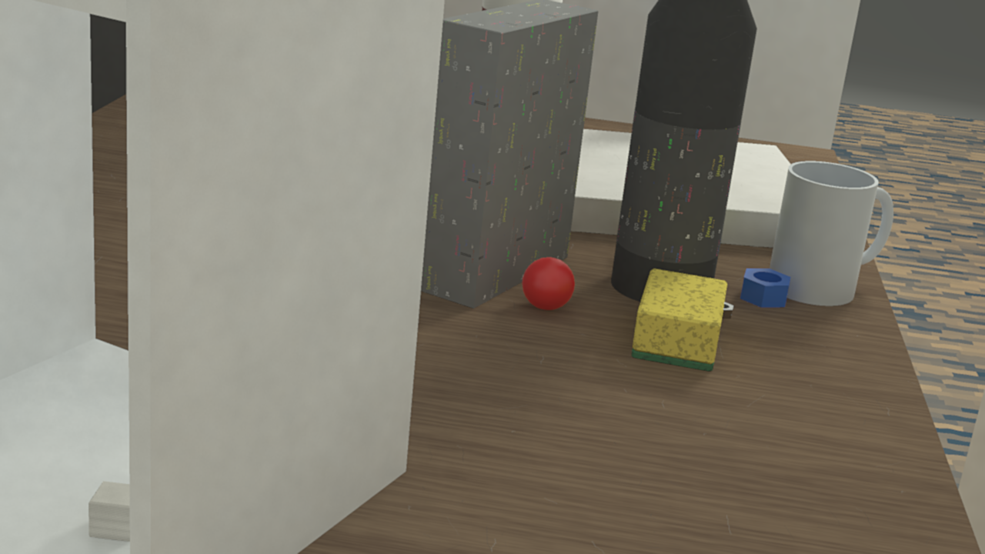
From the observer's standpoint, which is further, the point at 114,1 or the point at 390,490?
the point at 390,490

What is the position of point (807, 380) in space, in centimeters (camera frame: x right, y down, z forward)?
(23.9, 7.8, 99.6)

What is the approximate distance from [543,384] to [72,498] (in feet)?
1.15

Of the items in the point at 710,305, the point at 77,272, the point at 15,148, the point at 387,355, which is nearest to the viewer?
the point at 387,355

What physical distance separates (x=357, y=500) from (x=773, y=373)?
0.38 meters

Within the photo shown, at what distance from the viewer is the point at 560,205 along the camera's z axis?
114.8cm

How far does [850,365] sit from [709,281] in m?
0.13

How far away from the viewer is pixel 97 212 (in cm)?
118.3

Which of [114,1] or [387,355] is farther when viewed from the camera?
[387,355]

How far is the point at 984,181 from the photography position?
15.482 ft

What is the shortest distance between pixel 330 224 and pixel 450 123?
373mm

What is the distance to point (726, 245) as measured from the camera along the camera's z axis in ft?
4.14

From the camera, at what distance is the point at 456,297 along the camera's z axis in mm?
1066

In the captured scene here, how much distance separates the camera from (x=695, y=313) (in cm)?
99.3

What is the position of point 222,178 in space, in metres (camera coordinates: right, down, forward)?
(-0.119, -0.043, 0.578)

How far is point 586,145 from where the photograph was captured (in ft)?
4.63

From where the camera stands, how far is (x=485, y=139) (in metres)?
1.01

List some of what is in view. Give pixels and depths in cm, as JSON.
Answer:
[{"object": "ball", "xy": [548, 283], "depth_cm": 104.8}, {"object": "box", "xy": [505, 145], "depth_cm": 103.1}]
